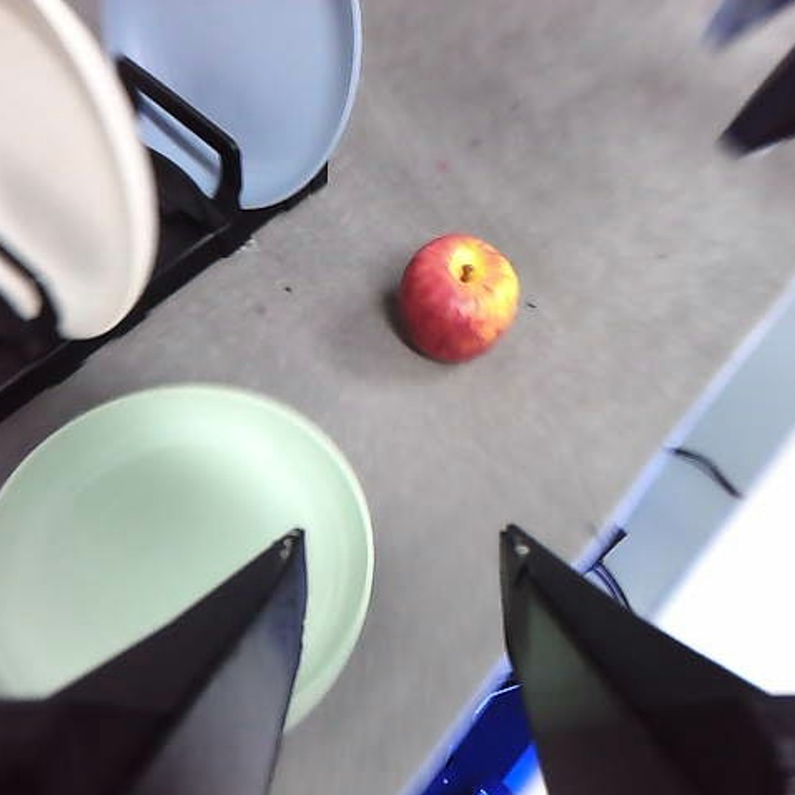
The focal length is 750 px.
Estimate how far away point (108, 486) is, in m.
0.42
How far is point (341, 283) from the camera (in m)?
0.51
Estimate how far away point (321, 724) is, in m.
0.39
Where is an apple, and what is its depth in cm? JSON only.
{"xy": [456, 286], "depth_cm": 44.0}
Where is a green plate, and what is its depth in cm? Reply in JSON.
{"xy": [168, 486], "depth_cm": 42.5}
